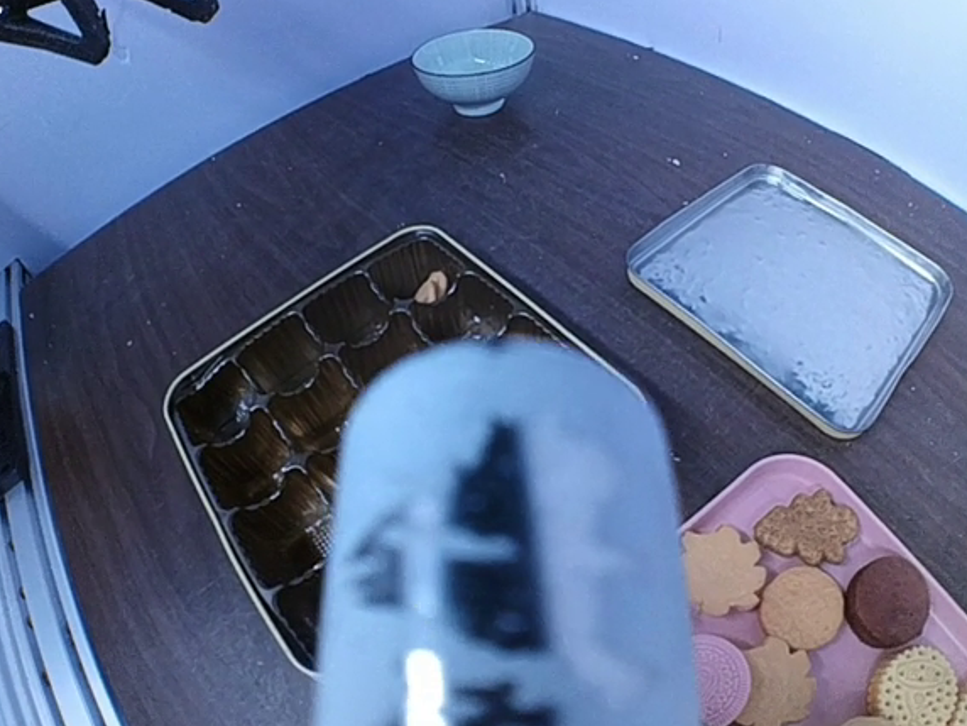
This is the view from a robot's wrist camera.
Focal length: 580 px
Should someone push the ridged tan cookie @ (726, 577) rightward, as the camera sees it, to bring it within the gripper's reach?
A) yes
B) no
B)
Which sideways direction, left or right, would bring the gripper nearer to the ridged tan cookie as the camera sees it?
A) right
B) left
A)
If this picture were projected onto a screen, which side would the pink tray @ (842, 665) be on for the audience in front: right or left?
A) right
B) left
A)
